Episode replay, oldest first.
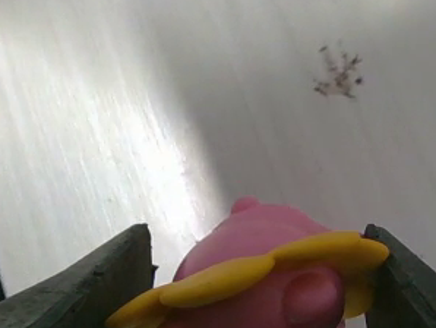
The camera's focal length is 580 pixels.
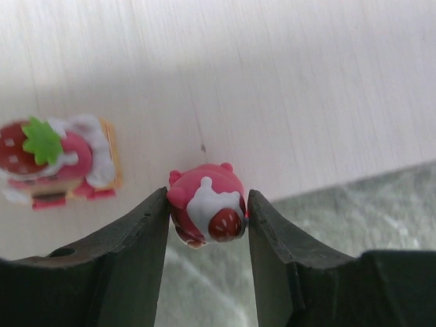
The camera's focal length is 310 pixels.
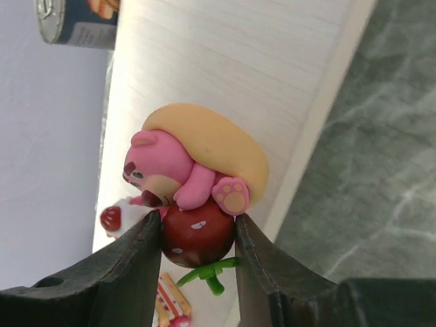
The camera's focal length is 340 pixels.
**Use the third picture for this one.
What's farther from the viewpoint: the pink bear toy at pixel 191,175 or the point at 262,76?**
the point at 262,76

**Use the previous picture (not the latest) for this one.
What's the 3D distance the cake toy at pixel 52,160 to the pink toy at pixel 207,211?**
63 millimeters

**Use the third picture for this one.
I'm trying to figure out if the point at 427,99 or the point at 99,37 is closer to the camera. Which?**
the point at 427,99

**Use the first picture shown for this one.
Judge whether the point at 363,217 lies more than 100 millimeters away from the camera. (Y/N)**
Y

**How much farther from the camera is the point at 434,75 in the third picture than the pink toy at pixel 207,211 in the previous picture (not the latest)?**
42 millimeters

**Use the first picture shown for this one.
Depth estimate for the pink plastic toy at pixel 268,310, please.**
107 millimeters

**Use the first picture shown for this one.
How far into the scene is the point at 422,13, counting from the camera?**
164 millimeters

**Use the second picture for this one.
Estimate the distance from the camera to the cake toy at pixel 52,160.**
117 millimeters

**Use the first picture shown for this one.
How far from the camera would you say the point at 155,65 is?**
191 millimeters

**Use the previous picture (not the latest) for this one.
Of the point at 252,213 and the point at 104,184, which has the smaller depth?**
the point at 252,213

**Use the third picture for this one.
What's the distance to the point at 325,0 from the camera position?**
141 millimeters

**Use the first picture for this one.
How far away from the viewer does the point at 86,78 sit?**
198 millimeters

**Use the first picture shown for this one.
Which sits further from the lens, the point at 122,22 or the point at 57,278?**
the point at 122,22

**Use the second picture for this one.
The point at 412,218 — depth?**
271 millimeters

